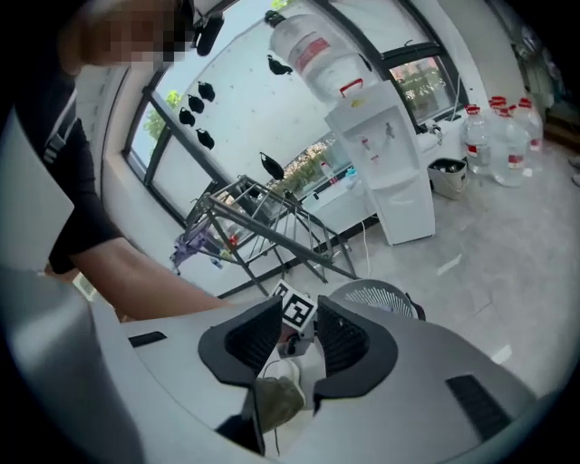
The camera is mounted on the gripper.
Input: Distance from camera: which is greater, the purple cloth @ (194, 242) or the basket @ (380, 295)?
Output: purple cloth
Input: Distance from camera: which is greater, the spot at pixel (314, 288) or the spot at pixel (238, 189)?
Output: spot at pixel (238, 189)
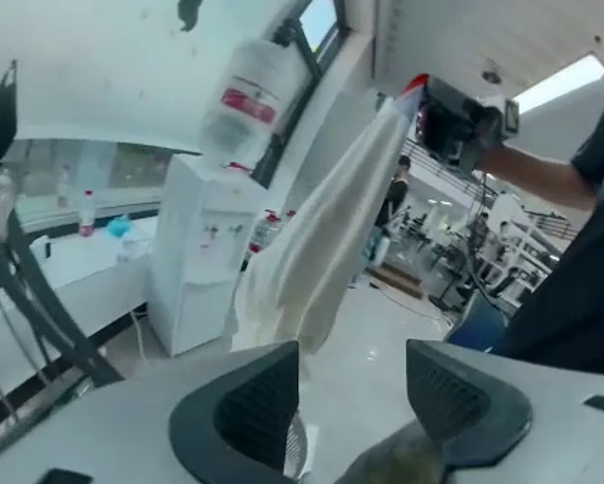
Input: Distance from camera: which is greater, the spot at pixel (413, 325) or the spot at pixel (383, 362)?
Output: spot at pixel (413, 325)
Input: Distance from camera: which is greater, the spot at pixel (276, 158) or the spot at pixel (240, 183)?
Output: spot at pixel (276, 158)
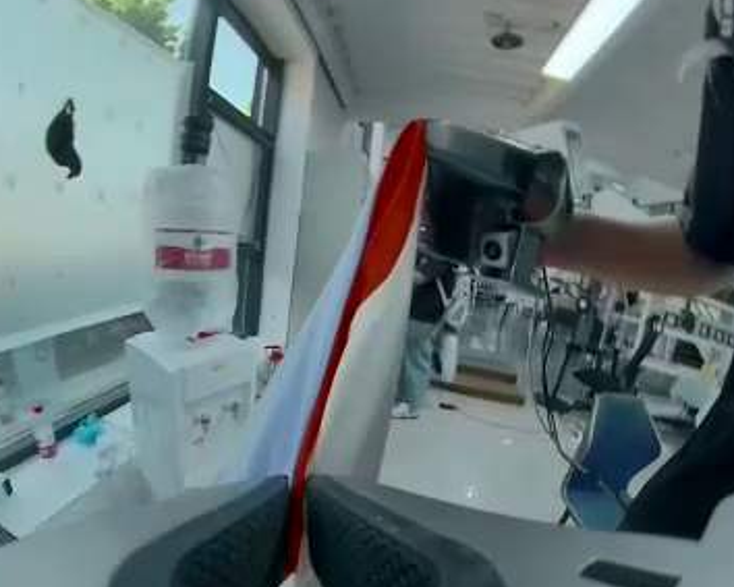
Input: Distance from camera: which is greater, the spot at pixel (202, 305) or the spot at pixel (237, 152)?
Output: spot at pixel (237, 152)
Input: Distance from camera: which is greater, the spot at pixel (330, 189) or the spot at pixel (19, 384)?
Output: spot at pixel (330, 189)
